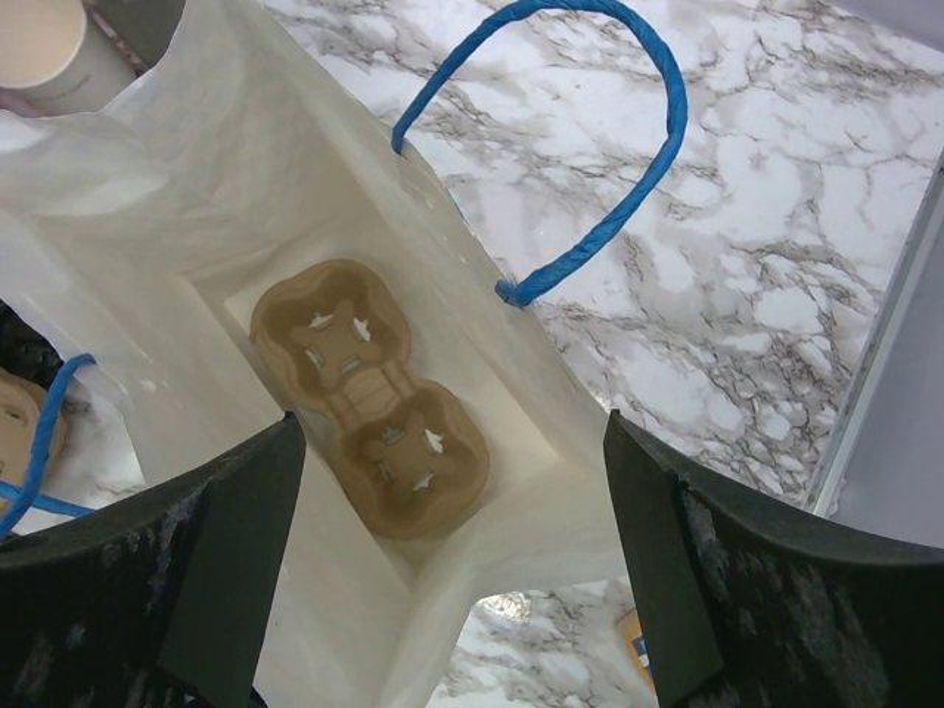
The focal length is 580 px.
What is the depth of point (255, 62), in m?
0.245
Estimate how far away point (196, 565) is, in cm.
9.3
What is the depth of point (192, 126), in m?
0.251
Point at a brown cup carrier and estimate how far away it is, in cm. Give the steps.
Location: (332, 338)
Edges: (295, 275), (449, 521)
Span in pixels = √((449 − 295)² + (521 − 275)²) = 290 px
Physical span ≈ 21.6 cm
Distance = focal length × physical span / span in pixels = 580 × 21.6 / 290 = 43.2 cm
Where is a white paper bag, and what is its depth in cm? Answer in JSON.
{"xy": [155, 210], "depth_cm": 28.7}
